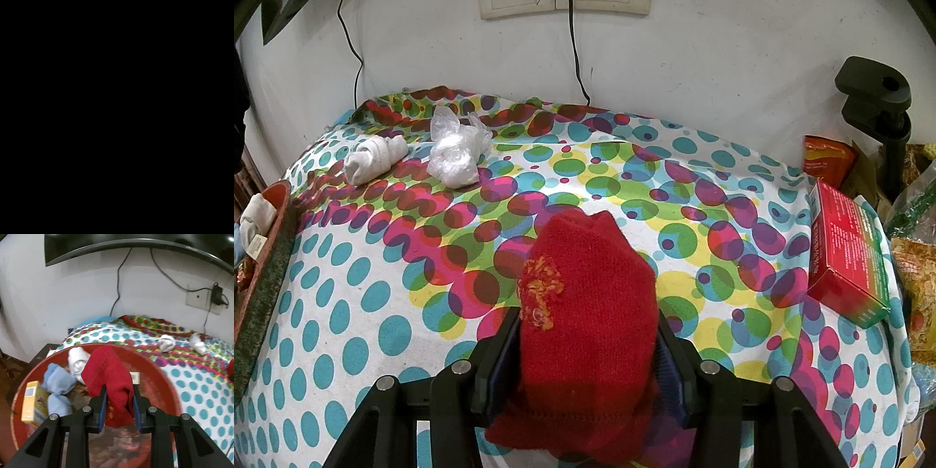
Prompt: From where this photo was taken, how far away is the yellow box seen at 31,401, in meters? Round it.
Response: approx. 0.13 meters

Prompt: Estimate depth: pixel 162,362. In meters, please. Round it.
Response: approx. 0.26 meters

Prompt: depth of the red round basin seen at 166,383 relative to the red knitted sock seen at 110,374, how much more
In meters, please. Round it.
Response: approx. 0.08 meters

Prompt: What's the camera's distance to pixel 38,356, in meters? Round it.
Response: approx. 0.55 meters

Prompt: Compute the norm of the vector from the yellow box seen at 31,401 to pixel 38,356. In meters, please. Round it.
Response: approx. 0.54 meters

Prompt: How far do you reckon the red round basin seen at 166,383 is from the white sock seen at 76,362, in meters? Round it.
Response: approx. 0.18 meters

Prompt: How far is pixel 93,403 located from the red knitted sock seen at 110,374, in meters? Round it.
Response: approx. 0.03 meters

